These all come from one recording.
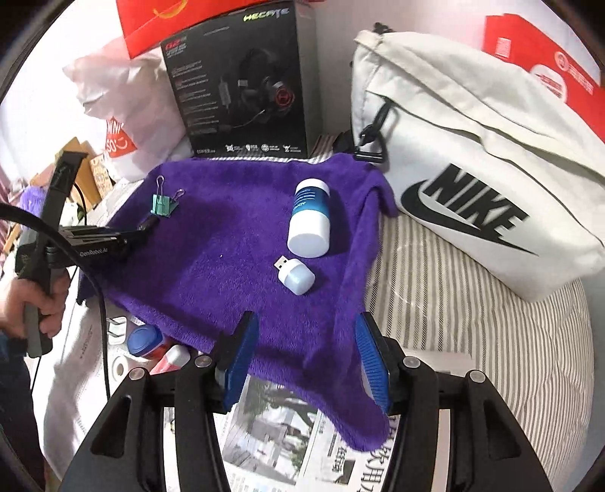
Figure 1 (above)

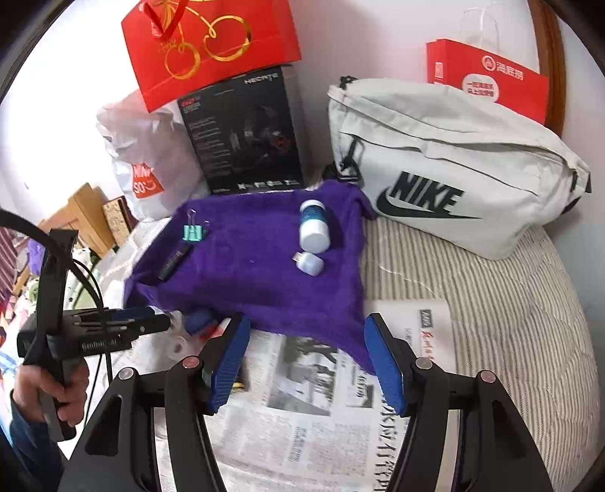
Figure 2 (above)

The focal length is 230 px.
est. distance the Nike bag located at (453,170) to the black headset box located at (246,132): 33.1 centimetres
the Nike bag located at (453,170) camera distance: 21.6 centimetres
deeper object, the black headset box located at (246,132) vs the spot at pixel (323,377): The black headset box located at (246,132)
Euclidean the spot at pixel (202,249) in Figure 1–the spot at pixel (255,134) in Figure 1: 18.9 centimetres
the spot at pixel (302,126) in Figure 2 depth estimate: 39.3 centimetres
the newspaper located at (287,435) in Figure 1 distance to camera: 13.1 centimetres
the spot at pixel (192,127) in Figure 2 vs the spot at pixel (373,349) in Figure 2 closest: The spot at pixel (373,349) in Figure 2
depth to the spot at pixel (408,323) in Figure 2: 21.1 centimetres
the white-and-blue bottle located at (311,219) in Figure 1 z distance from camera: 19.4 centimetres
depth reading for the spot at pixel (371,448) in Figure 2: 13.9 centimetres
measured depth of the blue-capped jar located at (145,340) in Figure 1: 14.4 centimetres
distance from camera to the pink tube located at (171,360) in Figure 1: 14.0 centimetres
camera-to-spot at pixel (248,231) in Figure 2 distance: 35.9 centimetres
